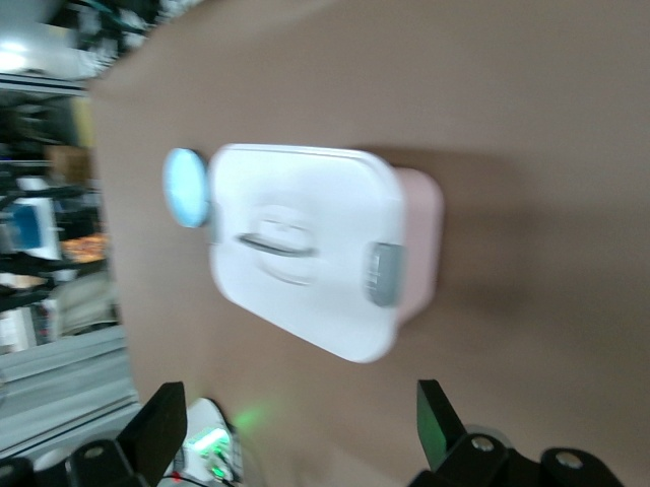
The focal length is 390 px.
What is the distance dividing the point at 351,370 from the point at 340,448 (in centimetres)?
17.1

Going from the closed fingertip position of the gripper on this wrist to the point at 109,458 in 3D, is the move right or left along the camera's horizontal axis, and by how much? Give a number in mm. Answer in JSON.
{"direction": "left", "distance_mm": 46}

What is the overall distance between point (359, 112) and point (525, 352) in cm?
38.6

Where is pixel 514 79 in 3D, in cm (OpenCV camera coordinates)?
(20.2, -17.9, 42.1)

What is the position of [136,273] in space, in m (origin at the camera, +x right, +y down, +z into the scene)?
(-0.633, 0.094, 1.298)

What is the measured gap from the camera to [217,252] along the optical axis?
607 mm

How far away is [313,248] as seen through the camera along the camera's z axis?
458mm

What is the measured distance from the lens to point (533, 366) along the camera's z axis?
456 mm

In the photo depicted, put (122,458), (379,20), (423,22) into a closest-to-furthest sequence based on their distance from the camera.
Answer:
(122,458)
(423,22)
(379,20)

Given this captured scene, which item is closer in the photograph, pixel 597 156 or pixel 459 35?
pixel 597 156

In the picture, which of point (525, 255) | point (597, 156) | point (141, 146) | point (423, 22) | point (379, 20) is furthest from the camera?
point (141, 146)

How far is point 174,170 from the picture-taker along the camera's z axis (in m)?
0.930

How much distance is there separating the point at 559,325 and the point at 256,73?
62.0 centimetres

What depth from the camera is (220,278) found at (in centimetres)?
61.7

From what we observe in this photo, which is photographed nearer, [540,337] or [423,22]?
[540,337]

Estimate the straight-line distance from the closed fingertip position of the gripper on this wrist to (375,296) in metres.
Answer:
0.240

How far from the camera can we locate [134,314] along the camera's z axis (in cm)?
137.7

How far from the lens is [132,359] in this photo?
1476mm

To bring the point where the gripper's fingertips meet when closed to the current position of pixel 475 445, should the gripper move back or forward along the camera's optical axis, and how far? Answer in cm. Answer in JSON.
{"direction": "back", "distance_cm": 6.1}

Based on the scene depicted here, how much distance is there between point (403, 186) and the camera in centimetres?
41.8

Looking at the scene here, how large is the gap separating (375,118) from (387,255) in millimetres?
252

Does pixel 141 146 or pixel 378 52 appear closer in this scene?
pixel 378 52

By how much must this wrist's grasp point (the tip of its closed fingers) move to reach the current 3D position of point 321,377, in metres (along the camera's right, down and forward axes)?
(0.000, 0.186, 0.562)

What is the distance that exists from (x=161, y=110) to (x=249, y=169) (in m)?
0.608

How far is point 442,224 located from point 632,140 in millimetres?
211

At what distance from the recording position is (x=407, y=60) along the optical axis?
1.647 feet

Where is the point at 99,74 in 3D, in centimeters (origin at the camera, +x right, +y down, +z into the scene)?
(-72.7, -54.4, 123.9)
